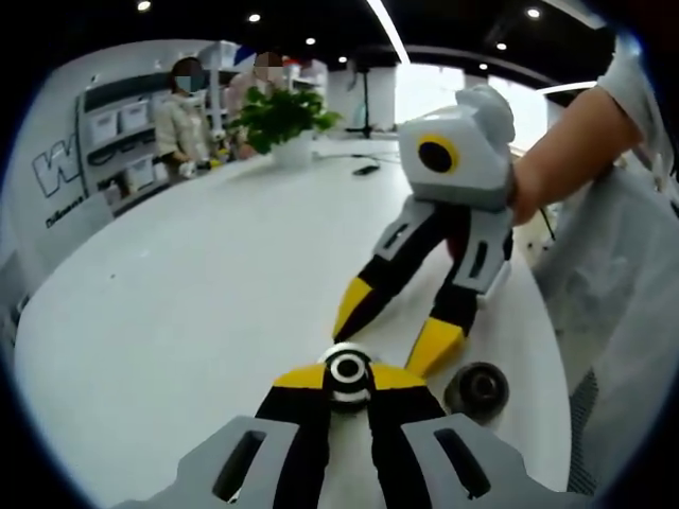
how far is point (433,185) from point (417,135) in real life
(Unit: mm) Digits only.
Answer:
38
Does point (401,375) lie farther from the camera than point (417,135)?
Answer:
no
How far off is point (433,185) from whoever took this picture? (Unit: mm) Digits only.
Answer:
141
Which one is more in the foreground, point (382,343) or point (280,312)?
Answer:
point (382,343)
